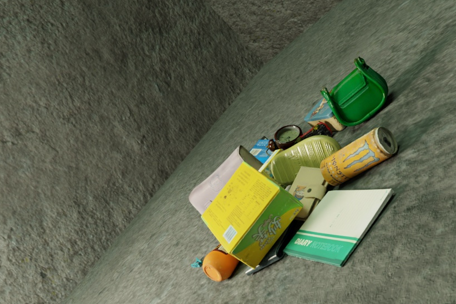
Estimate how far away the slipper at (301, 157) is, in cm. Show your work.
Edges: (270, 176), (334, 139)
Actual span parallel to the image plane ≈ 16.0 cm
Span in the image = √((334 − 270)² + (176 − 139)²) = 74 px
Focal length ≈ 510 px
Depth = focal length × actual span ÷ span in the image = 510 × 16.0 ÷ 74 = 110.3 cm
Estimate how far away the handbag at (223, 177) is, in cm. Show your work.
Edges: (195, 208), (252, 154)
Actual span parallel to the image plane ≈ 19.9 cm
Span in the image = √((252 − 195)² + (208 − 154)²) = 79 px
Depth = focal length × actual span ÷ span in the image = 510 × 19.9 ÷ 79 = 128.5 cm
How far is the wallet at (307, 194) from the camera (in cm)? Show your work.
Edges: (321, 173), (295, 218)
Actual span parallel to the image plane ≈ 10.3 cm
Span in the image = √((321 − 295)² + (218 − 173)²) = 52 px
Depth = focal length × actual span ÷ span in the image = 510 × 10.3 ÷ 52 = 101.0 cm
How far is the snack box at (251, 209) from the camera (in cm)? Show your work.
Edges: (274, 182), (223, 248)
Actual span parallel to the image plane ≈ 16.9 cm
Span in the image = √((274 − 223)² + (248 − 182)²) = 83 px
Depth = focal length × actual span ÷ span in the image = 510 × 16.9 ÷ 83 = 103.8 cm
